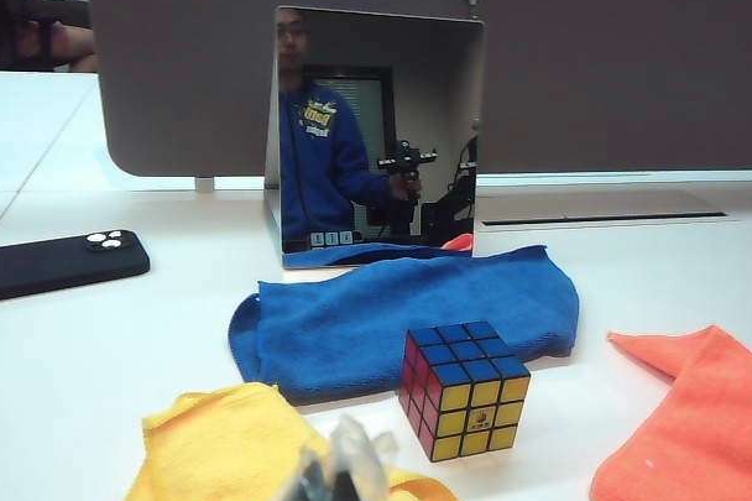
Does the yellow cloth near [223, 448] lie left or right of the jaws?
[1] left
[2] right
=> 1
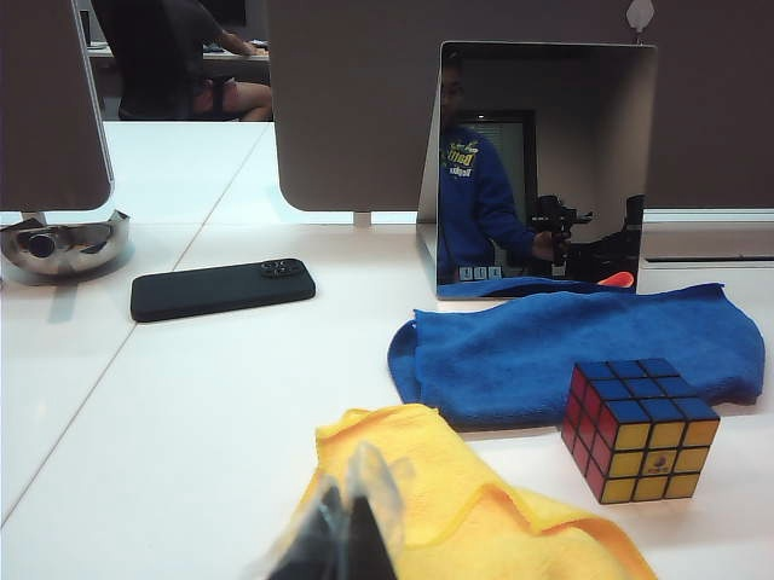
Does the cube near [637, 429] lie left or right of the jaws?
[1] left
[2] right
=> 2
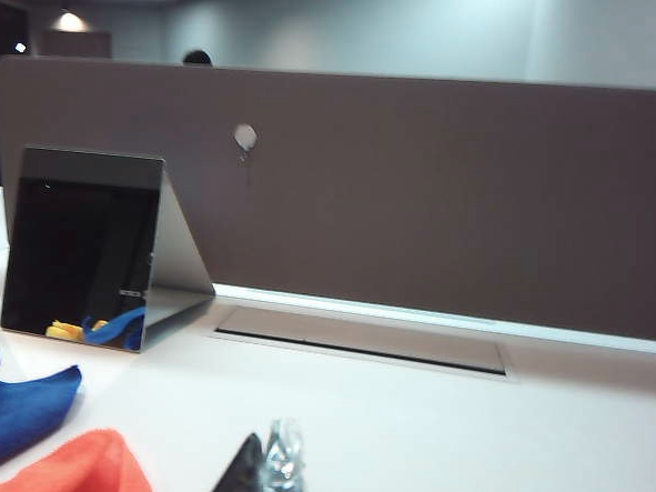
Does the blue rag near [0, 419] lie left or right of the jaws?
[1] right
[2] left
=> 2
